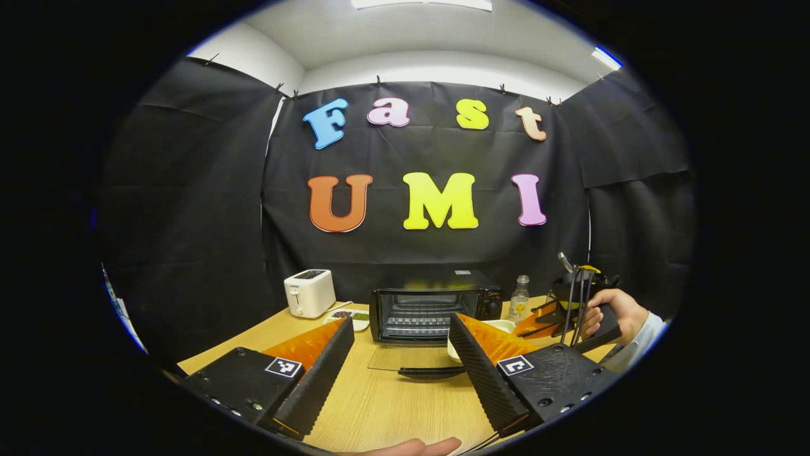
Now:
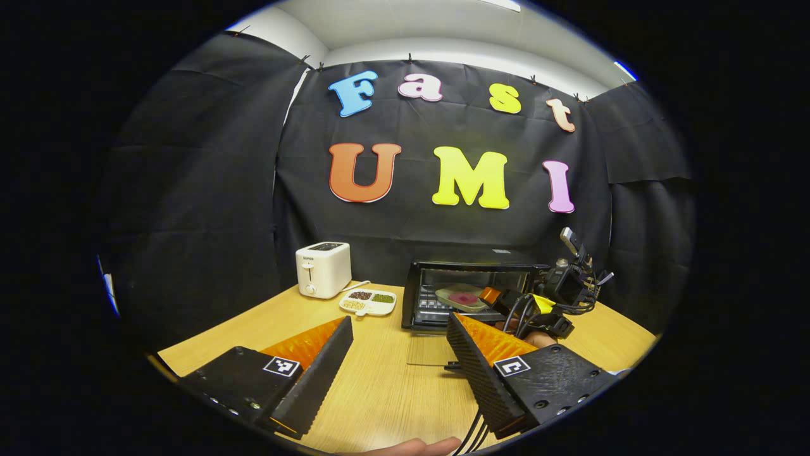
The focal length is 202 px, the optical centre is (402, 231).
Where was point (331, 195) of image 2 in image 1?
[312, 226]
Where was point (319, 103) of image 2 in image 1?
[295, 135]
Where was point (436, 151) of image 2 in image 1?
[406, 178]
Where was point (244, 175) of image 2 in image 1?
[234, 211]
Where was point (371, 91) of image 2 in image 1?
[342, 121]
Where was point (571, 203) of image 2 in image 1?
[543, 214]
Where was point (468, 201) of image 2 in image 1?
[438, 224]
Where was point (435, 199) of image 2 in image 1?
[406, 224]
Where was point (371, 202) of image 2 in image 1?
[348, 231]
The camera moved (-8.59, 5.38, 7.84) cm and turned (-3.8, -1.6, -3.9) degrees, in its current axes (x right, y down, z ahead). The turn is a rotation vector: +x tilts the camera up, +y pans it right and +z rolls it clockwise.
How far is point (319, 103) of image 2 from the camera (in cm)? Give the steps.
Same point in image 1: (295, 135)
Lens distortion: too large to triangulate
Depth ~ 72.3 cm
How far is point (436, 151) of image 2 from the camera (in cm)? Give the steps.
Same point in image 1: (406, 178)
Lens distortion: too large to triangulate
Depth ~ 77.7 cm
